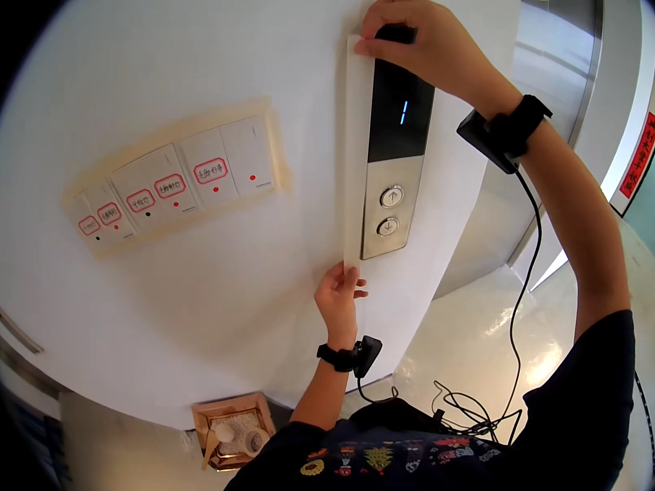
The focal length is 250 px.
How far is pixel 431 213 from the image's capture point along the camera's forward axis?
1.246ft

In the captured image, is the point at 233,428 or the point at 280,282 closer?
the point at 280,282

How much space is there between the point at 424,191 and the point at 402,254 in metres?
0.145

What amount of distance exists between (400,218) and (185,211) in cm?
29.0

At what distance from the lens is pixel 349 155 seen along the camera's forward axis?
0.807 feet

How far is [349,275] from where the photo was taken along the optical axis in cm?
38.1

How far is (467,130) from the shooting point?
0.610 feet

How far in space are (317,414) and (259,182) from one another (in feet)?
1.101

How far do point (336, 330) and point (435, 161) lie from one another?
0.270 m

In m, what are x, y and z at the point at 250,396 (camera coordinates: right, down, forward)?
(-0.283, 0.523, 0.734)

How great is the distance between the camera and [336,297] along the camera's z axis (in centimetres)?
36.7

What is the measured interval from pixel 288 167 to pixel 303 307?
279 millimetres

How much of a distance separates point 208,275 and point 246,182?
6.28 inches

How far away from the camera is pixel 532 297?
174.1 centimetres

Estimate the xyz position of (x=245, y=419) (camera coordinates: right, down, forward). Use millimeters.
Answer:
(-322, 631, 722)

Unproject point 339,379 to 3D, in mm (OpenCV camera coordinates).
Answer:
(13, 203, 342)

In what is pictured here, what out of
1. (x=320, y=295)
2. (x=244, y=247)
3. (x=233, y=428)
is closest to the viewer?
(x=244, y=247)

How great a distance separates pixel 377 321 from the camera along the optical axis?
629mm

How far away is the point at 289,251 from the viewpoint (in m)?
0.348

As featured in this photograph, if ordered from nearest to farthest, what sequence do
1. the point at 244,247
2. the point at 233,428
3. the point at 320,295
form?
the point at 244,247 → the point at 320,295 → the point at 233,428

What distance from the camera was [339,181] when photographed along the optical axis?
282mm

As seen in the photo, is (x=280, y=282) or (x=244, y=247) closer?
(x=244, y=247)
